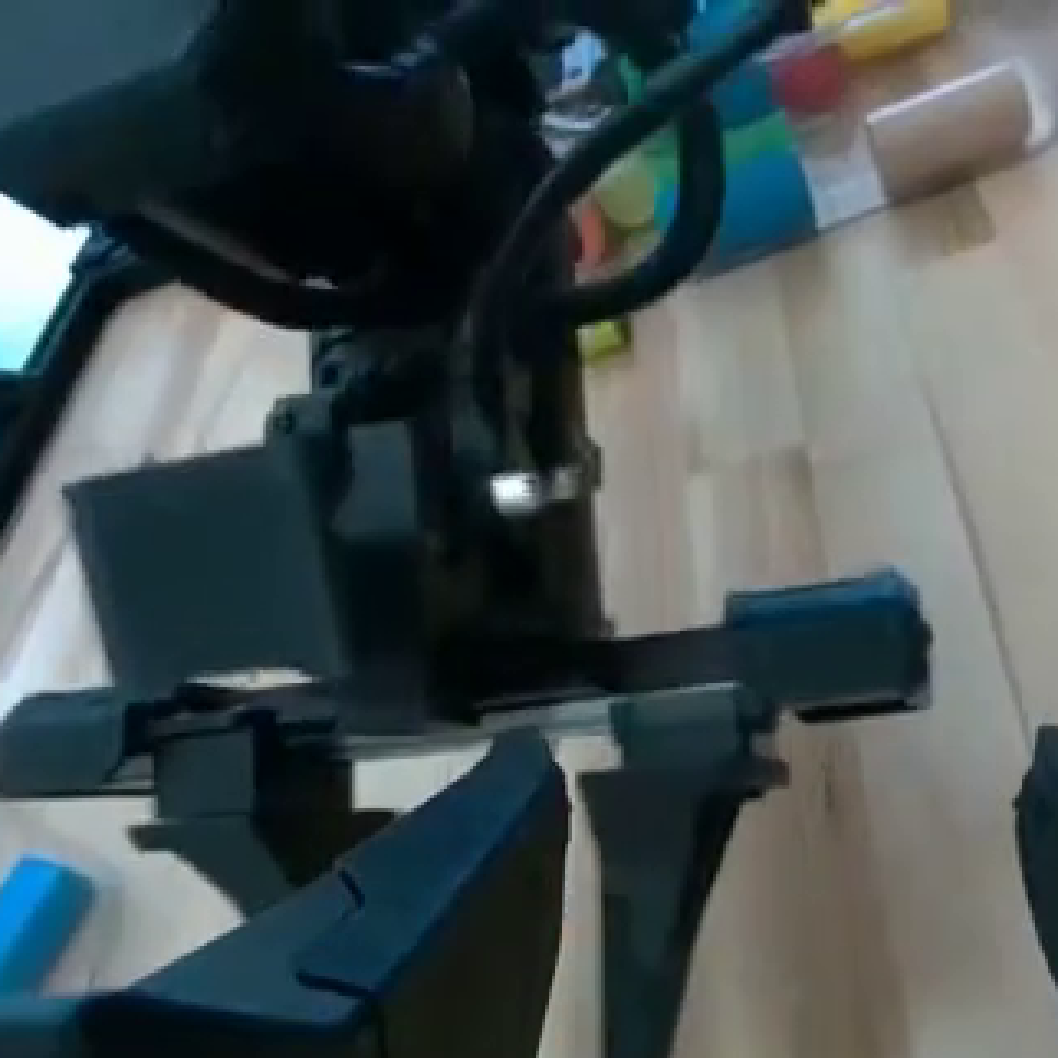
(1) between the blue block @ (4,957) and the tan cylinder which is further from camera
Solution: The tan cylinder is the more distant one.
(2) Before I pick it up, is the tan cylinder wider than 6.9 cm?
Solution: no
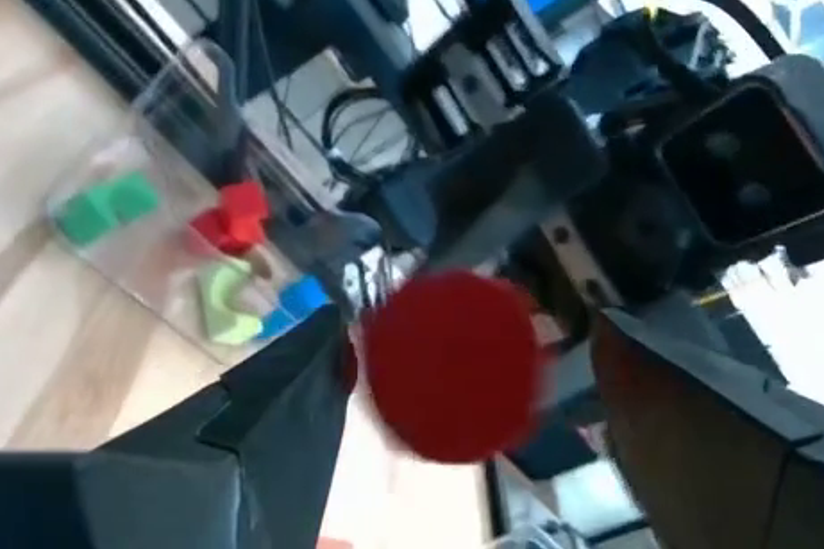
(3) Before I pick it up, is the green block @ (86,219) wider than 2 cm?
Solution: yes
